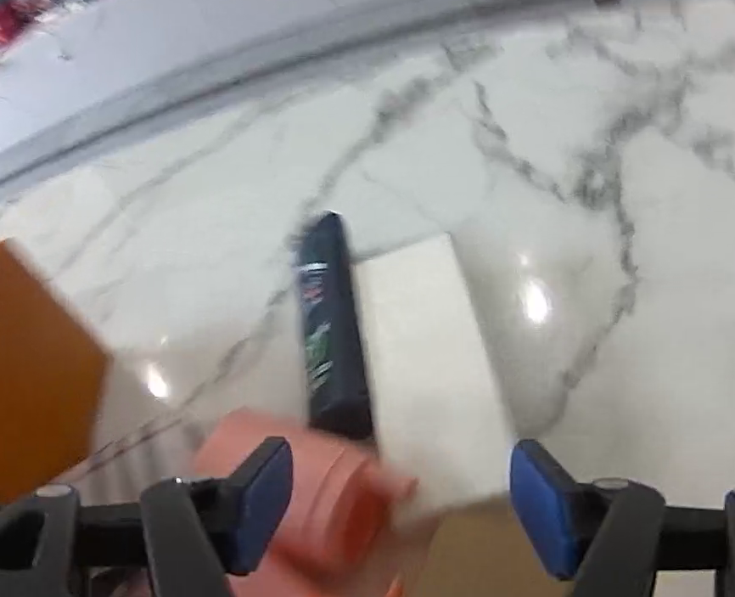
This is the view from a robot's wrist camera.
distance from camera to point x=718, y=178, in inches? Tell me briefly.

In this image, the depth of point x=718, y=178 is roughly 13.3 inches.

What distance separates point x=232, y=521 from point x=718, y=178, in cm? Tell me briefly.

The 3D distance between point x=232, y=521 and point x=718, y=178 comes to 35.5 centimetres.

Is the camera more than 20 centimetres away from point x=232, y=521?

no

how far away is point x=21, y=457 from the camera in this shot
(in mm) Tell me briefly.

Looking through the camera, point x=21, y=457 is about 303 millimetres away.

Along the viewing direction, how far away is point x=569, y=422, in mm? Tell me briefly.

The distance between the lens and point x=569, y=422 is 276 millimetres.

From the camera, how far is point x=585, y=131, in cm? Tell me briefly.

Point x=585, y=131 lies at roughly 40.1 centimetres from the camera.

